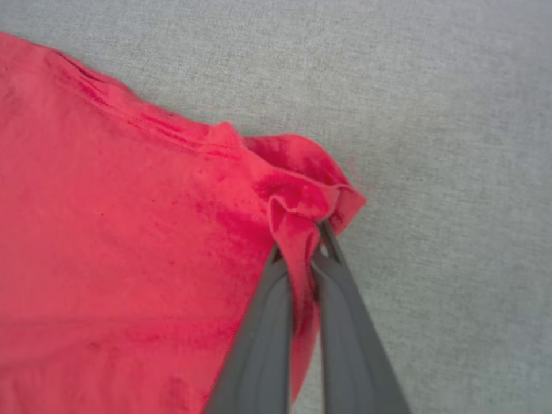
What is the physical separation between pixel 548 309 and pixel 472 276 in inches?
1.88

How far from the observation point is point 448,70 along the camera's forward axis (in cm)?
16.1

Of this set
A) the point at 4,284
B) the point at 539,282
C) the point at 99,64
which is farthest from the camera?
the point at 99,64

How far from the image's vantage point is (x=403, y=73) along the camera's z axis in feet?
0.536

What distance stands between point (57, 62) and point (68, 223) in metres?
0.110

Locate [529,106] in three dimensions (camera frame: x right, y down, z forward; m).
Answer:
(0.154, -0.061, 0.152)

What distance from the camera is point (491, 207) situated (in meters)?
0.146

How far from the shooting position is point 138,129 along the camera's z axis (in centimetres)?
17.6

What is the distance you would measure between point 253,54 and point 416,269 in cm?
16.3

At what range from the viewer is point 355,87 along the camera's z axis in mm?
165

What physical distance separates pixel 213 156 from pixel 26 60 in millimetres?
155

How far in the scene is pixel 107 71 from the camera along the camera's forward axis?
189 mm

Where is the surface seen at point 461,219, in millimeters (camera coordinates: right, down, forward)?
(104, 7, 148)

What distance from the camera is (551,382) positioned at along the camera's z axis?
0.443 feet

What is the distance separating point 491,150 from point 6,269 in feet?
0.949

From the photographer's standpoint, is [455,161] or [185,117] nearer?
[455,161]

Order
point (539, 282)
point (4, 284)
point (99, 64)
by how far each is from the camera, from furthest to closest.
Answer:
point (99, 64), point (4, 284), point (539, 282)

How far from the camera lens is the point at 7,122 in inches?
7.30

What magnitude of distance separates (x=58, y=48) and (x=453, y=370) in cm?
32.1

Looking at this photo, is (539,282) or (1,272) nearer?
(539,282)

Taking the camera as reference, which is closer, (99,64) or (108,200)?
(108,200)

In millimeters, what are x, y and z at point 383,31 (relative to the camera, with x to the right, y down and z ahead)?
(69, -113, 171)

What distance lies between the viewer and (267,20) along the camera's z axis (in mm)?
181
